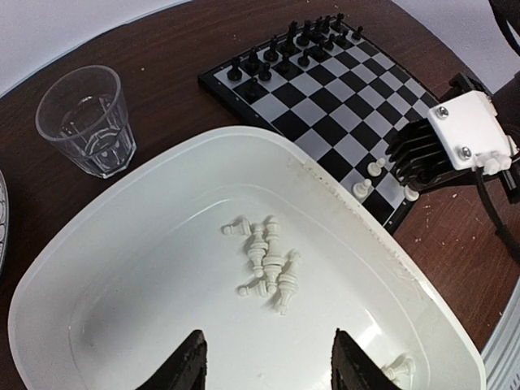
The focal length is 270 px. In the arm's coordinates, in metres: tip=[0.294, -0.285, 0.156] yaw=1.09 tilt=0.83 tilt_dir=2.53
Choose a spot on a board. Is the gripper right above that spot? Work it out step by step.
Board: at (342, 106)
Where the gripper would land: (247, 325)
Offset right in the image ≈ 0.105 m
Offset up in the image ≈ 0.241 m
Image right, in the arm's axes = (cos(yaw), sin(yaw)) = (cos(1.09), sin(1.09)) = (0.462, 0.887)
Image up, in the arm's axes = (-sin(yaw), cos(yaw)) = (-0.887, 0.462)
Move = offset right × image right + offset up × image up = 0.105 × (0.462, 0.887) + 0.241 × (-0.887, 0.462) = (-0.165, 0.204) m
Target = tip + move = (0.294, -0.285) + (-0.165, 0.204) = (0.129, -0.081) m
Length of the move = √((-0.165)² + 0.204²) = 0.262 m
Lined up (within 0.02 m)? 0.262 ≥ 0.02, so no
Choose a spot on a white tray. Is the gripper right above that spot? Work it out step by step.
White tray: at (141, 271)
Where the gripper would land: (247, 325)
Offset right in the image ≈ -0.097 m
Offset up in the image ≈ 0.041 m
Image right, in the arm's axes = (cos(yaw), sin(yaw)) = (cos(1.09), sin(1.09)) = (0.462, 0.887)
Image up, in the arm's axes = (-sin(yaw), cos(yaw)) = (-0.887, 0.462)
Move = offset right × image right + offset up × image up = -0.097 × (0.462, 0.887) + 0.041 × (-0.887, 0.462) = (-0.081, -0.067) m
Target = tip + move = (0.294, -0.285) + (-0.081, -0.067) = (0.213, -0.352) m
Length of the move = √((-0.081)² + (-0.067)²) = 0.105 m
Lined up (within 0.02 m)? 0.105 ≥ 0.02, so no
